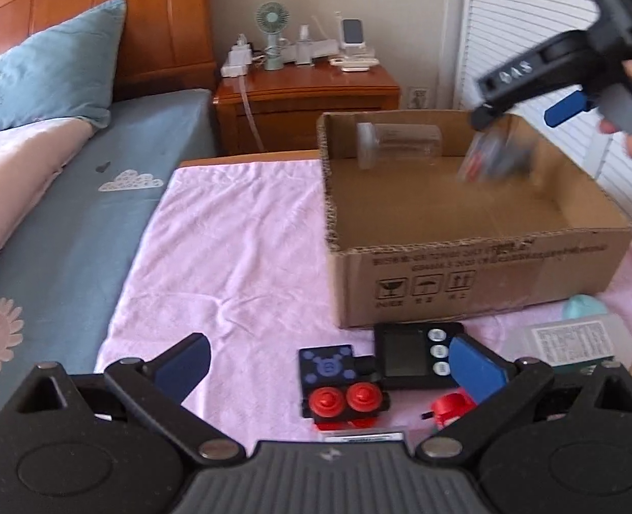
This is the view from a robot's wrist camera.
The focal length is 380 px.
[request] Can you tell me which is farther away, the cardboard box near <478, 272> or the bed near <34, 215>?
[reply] bed
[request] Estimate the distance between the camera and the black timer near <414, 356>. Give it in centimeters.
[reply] 24.6
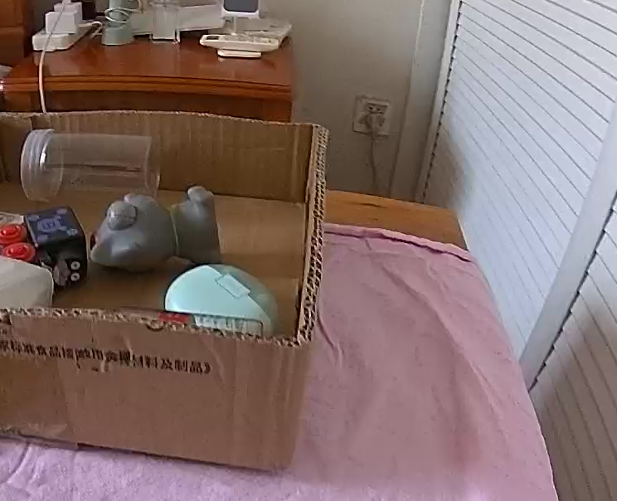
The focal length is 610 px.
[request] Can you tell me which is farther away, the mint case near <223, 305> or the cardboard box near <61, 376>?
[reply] mint case
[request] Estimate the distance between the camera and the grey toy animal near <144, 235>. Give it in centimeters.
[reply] 32.1
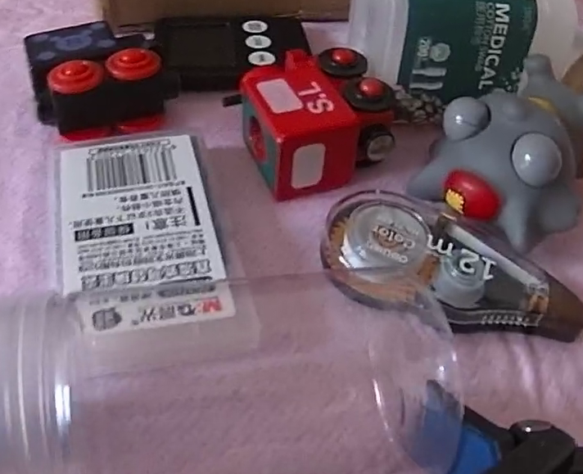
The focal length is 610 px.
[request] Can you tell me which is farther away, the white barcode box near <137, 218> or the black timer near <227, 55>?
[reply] black timer
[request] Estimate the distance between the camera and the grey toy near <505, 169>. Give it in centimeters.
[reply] 18.4
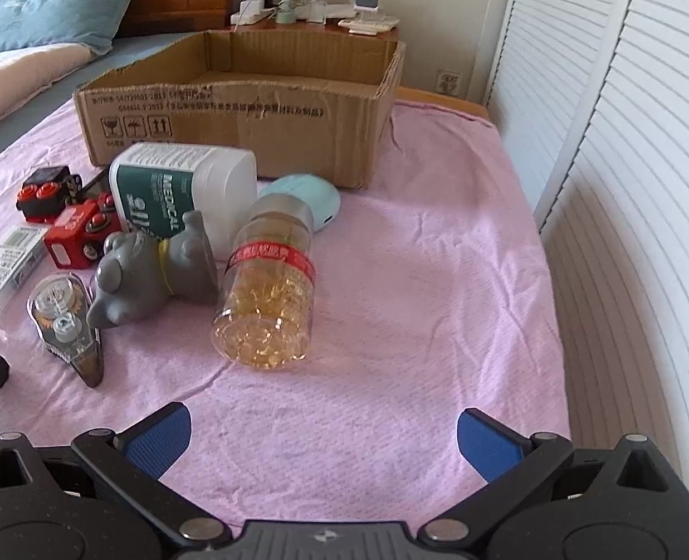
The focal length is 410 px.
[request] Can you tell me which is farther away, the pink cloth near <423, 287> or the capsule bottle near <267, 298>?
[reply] pink cloth
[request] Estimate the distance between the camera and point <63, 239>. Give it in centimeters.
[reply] 21.5
